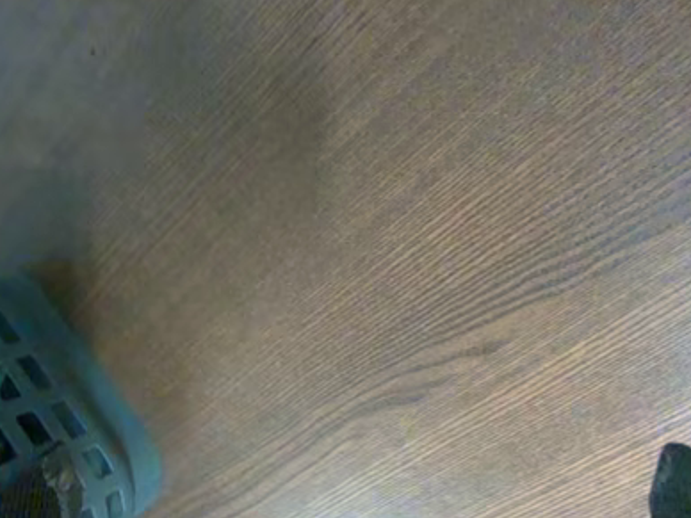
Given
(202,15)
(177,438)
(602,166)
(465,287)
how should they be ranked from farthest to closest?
1. (177,438)
2. (202,15)
3. (465,287)
4. (602,166)

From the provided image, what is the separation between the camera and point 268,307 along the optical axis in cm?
34.5

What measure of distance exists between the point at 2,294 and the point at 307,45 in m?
0.27

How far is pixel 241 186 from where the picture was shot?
0.34 m

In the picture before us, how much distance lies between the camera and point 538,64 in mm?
265

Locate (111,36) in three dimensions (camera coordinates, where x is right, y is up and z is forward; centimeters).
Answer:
(-14.7, 14.1, 36.9)

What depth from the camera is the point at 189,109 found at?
35.0 centimetres

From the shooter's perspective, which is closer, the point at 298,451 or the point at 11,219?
the point at 298,451

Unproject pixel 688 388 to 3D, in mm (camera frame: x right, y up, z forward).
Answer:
(156, -59, 256)

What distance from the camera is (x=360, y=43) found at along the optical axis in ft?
0.98

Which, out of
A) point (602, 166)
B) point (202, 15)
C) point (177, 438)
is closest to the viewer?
point (602, 166)

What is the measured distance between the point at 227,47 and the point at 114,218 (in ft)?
0.45

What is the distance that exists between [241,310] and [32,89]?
0.22m

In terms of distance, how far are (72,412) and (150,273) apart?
102 millimetres

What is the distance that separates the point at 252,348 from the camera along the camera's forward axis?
35.4 cm

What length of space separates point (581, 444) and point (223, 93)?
10.69 inches

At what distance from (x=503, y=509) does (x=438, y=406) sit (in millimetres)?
63

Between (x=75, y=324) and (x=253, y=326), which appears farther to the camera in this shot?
(x=75, y=324)

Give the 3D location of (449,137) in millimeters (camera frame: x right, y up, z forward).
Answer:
(52, 60, 287)

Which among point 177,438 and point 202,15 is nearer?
point 202,15

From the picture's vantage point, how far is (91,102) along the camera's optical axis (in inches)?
15.05

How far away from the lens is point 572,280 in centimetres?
27.1

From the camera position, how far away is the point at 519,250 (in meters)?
0.28
